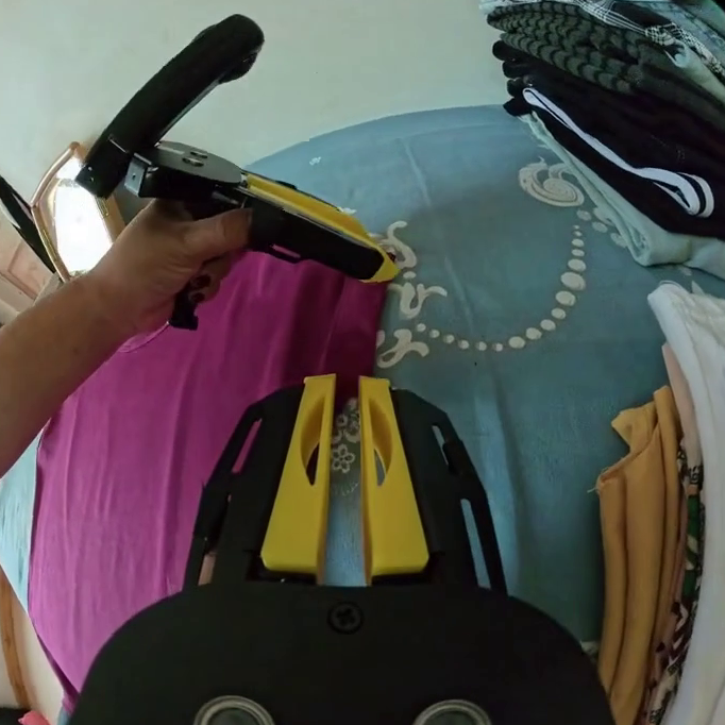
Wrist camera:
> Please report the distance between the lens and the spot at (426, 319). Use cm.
About 23.2 cm.
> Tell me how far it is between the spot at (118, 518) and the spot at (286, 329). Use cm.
Approximately 27.6 cm.
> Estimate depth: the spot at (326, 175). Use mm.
Approximately 412 mm.
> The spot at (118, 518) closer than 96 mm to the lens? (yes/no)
No.
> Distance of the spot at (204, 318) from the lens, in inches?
Close to 12.7 in.
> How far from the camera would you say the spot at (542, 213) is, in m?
About 0.257 m from the camera.
